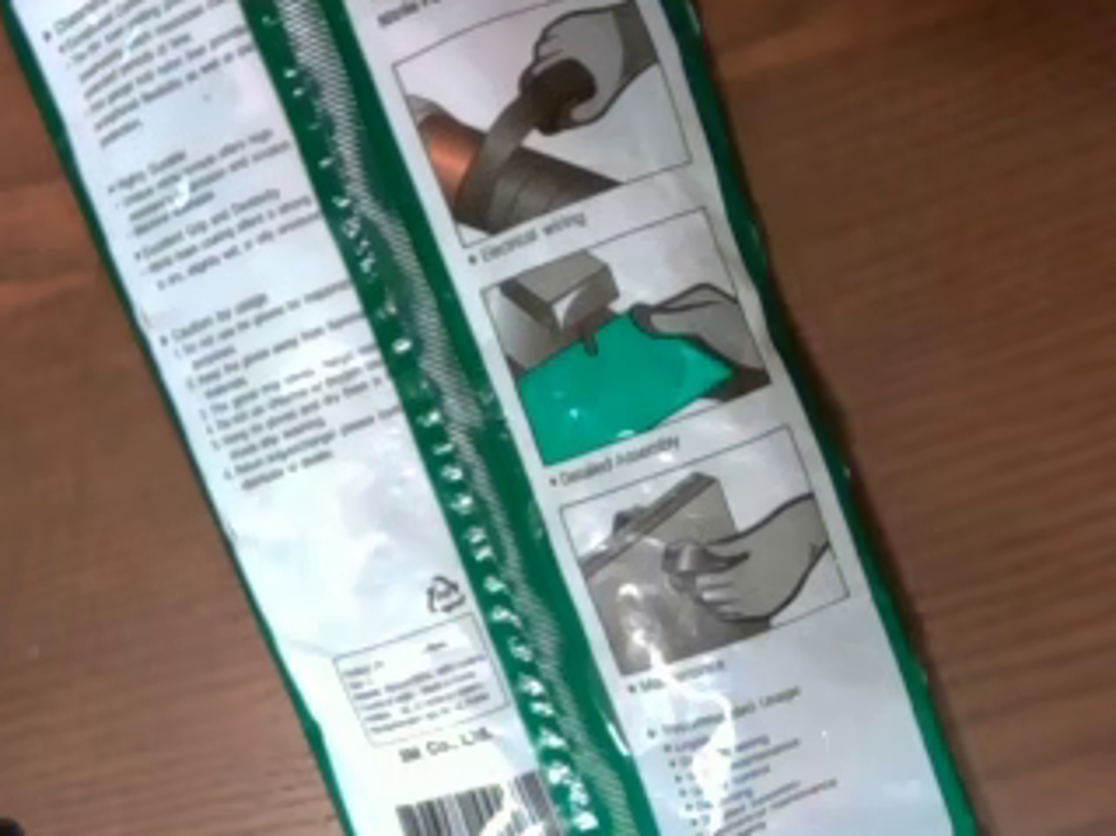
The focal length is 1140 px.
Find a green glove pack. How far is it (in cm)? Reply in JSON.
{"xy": [362, 50], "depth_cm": 22.5}
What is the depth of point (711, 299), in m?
0.227
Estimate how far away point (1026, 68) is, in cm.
23.1
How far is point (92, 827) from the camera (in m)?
0.279
